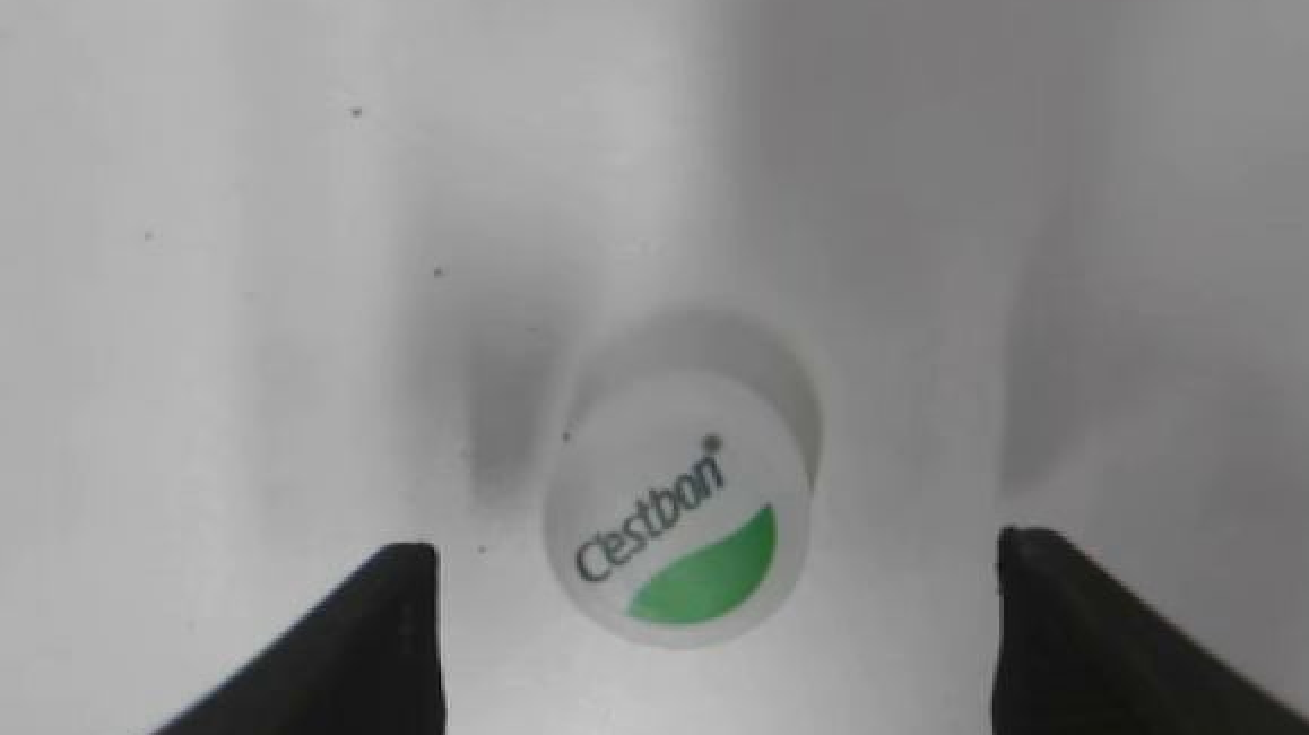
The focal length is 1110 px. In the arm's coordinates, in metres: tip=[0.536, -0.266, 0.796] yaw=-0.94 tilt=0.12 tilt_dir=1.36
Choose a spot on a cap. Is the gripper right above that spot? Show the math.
Cap: pixel (681, 507)
Going straight down, the gripper lands at: (718, 625)
Error right in the picture: about -0.004 m
Error up in the picture: about 0.013 m
Picture right, in the arm's axes = (cos(yaw), sin(yaw)) = (cos(-0.94), sin(-0.94)) = (0.590, -0.808)
Picture up, in the arm's axes = (-sin(yaw), cos(yaw)) = (0.808, 0.590)
Move = error right * picture right + error up * picture up = -0.004 * (0.590, -0.808) + 0.013 * (0.808, 0.590) = (0.008, 0.011) m
New position = tip + move = (0.536, -0.266) + (0.008, 0.011) = (0.544, -0.255) m
Distance to move = sqrt(0.008^2 + 0.011^2) = 0.014 m
Lined up (within 0.02 m)? 0.014 < 0.02, so yes
